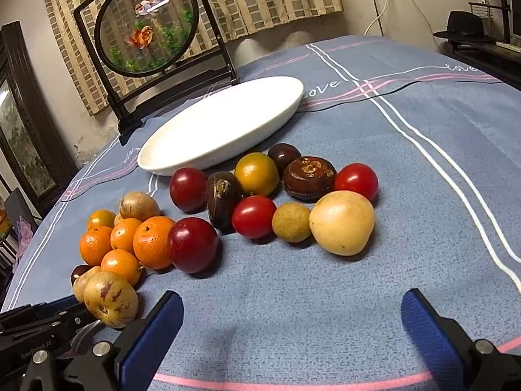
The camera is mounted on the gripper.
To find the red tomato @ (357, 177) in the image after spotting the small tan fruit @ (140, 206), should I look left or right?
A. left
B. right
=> B. right
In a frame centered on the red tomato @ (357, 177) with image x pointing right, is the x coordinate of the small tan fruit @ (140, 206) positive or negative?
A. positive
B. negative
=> B. negative
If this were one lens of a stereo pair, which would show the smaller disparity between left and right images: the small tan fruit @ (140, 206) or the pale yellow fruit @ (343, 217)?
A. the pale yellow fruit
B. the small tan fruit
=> B. the small tan fruit
